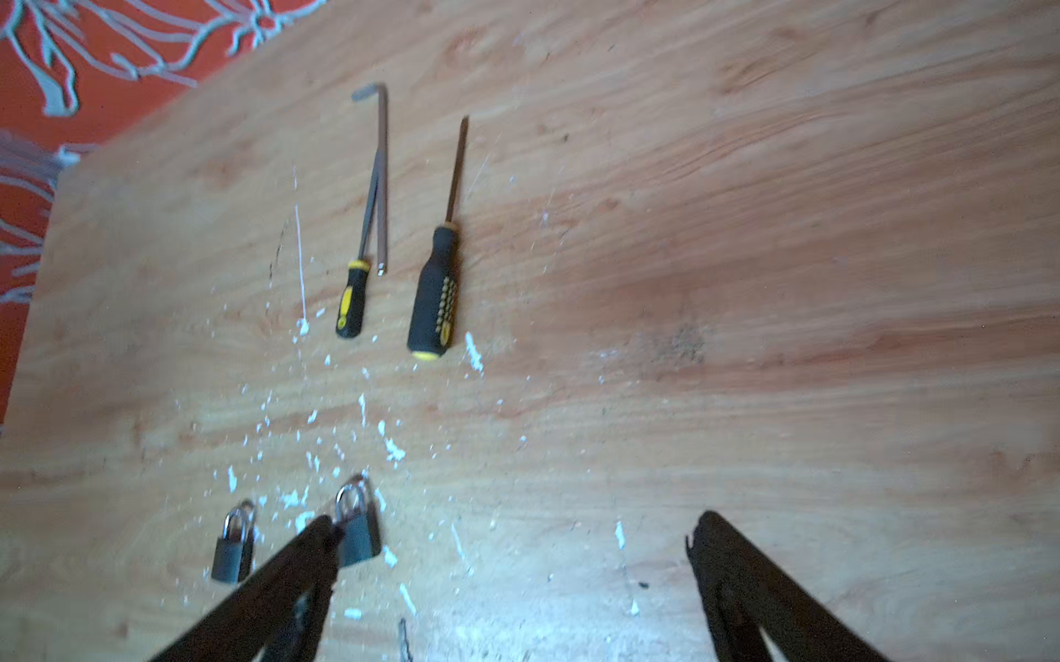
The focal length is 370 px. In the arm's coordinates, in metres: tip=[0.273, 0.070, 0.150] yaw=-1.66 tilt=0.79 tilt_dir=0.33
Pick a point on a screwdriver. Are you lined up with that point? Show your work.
Screwdriver: pixel (436, 291)
Where the gripper would land if lowered straight down: (604, 465)
Gap right in the picture ≈ -0.104 m
Gap up in the picture ≈ 0.106 m
Picture right, in the arm's axes = (cos(yaw), sin(yaw)) = (cos(-1.66), sin(-1.66)) = (-0.089, -0.996)
Picture up, in the arm's axes = (-sin(yaw), cos(yaw)) = (0.996, -0.089)
Move = gap right * picture right + gap up * picture up = -0.104 * (-0.089, -0.996) + 0.106 * (0.996, -0.089) = (0.115, 0.094) m
New position = tip + move = (0.273, 0.070) + (0.115, 0.094) = (0.388, 0.164) m
Distance to move = sqrt(0.115^2 + 0.094^2) = 0.149 m
Lined up (within 0.02 m)? 0.149 >= 0.02, so no
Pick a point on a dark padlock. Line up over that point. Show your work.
Dark padlock: pixel (359, 545)
Where the gripper would land if lowered straight down: (604, 465)
Gap right in the picture ≈ -0.169 m
Gap up in the picture ≈ -0.054 m
Picture right, in the arm's axes = (cos(yaw), sin(yaw)) = (cos(-1.66), sin(-1.66)) = (-0.089, -0.996)
Picture up, in the arm's axes = (-sin(yaw), cos(yaw)) = (0.996, -0.089)
Move = gap right * picture right + gap up * picture up = -0.169 * (-0.089, -0.996) + (-0.054) * (0.996, -0.089) = (-0.039, 0.173) m
New position = tip + move = (0.273, 0.070) + (-0.039, 0.173) = (0.234, 0.243) m
Distance to move = sqrt((-0.039)^2 + 0.173^2) = 0.177 m
Lined up already (within 0.02 m)? 0.177 >= 0.02, so no
